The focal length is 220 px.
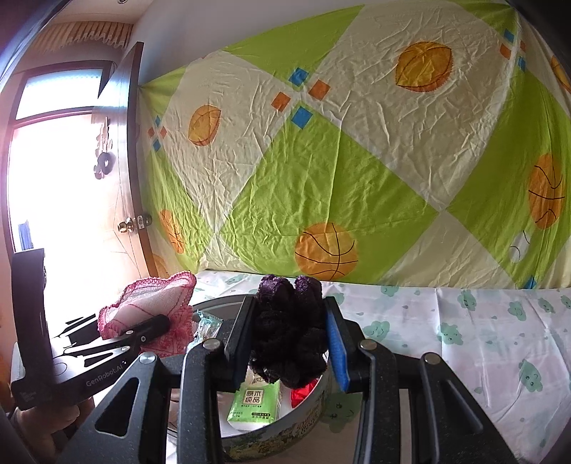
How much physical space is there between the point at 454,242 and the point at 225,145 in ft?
1.861

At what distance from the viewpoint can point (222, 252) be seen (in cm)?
62.1

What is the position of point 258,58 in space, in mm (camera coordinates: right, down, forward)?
(-72, -451, 379)

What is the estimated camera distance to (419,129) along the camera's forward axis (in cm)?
29.9

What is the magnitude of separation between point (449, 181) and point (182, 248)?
789mm

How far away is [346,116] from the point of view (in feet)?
1.153

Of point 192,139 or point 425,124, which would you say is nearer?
point 425,124

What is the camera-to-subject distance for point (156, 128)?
0.611 meters

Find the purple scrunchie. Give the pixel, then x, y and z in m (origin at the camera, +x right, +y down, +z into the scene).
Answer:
(289,336), at (0.001, 0.044, 0.101)

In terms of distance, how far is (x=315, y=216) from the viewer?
1.469ft

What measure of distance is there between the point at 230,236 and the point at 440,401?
581 mm

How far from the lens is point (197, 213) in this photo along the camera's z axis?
0.613m

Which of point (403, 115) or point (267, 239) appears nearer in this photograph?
point (403, 115)

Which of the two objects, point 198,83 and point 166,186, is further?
point 166,186

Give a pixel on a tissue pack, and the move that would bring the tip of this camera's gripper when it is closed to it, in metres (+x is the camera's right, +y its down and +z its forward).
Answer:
[255,402], offset (-0.034, 0.122, 0.050)

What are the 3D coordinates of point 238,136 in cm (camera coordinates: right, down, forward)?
(-12.0, -26.2, 47.0)

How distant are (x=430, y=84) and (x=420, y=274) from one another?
388mm

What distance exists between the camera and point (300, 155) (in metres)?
0.418

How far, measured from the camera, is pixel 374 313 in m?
0.360
